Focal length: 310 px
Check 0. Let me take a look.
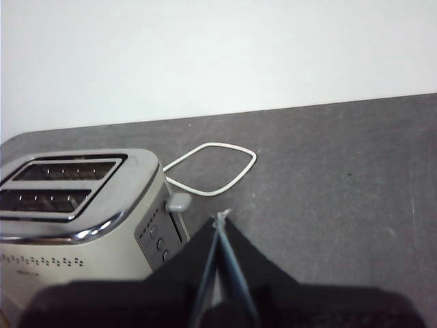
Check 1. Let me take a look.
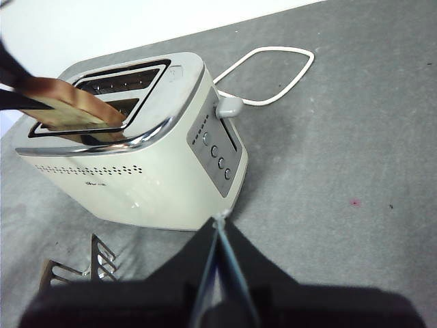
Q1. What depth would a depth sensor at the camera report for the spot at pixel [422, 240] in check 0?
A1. 41.0 cm

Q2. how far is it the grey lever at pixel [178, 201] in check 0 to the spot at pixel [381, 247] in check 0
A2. 27.8 cm

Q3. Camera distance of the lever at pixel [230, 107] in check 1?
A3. 33.5 cm

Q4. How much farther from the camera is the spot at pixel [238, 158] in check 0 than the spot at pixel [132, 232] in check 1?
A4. 19.1 cm

